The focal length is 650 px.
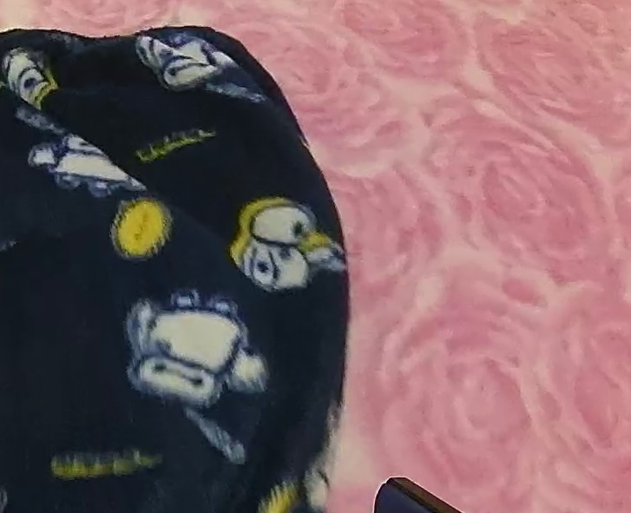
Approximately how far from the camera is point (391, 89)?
447mm

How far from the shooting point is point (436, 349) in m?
0.358

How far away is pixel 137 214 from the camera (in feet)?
1.004

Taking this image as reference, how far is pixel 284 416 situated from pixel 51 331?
11.0cm

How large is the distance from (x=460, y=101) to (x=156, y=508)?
0.339m

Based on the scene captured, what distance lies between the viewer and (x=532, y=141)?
44.1 centimetres

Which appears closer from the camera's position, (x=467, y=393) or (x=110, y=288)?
(x=110, y=288)

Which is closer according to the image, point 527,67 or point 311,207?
point 311,207

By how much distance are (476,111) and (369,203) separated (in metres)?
0.120

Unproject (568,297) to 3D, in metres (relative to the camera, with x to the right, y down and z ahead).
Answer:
(0.160, 0.021, 0.385)

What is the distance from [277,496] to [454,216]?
8.39 inches

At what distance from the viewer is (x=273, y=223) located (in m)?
0.333

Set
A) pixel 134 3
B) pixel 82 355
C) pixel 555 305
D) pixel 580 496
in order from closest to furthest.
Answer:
1. pixel 82 355
2. pixel 580 496
3. pixel 555 305
4. pixel 134 3

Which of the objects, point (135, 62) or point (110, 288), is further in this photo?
point (135, 62)

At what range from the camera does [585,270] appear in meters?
0.396

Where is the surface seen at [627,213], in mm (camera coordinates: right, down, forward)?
(223, -36, 423)

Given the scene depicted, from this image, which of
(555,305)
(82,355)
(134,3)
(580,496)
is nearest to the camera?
(82,355)

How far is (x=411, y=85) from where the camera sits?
17.77 inches

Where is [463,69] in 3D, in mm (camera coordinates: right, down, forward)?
(114, -139, 465)

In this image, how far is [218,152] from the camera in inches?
13.57

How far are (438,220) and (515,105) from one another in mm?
128

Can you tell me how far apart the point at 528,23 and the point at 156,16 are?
0.300m

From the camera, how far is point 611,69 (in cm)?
49.2
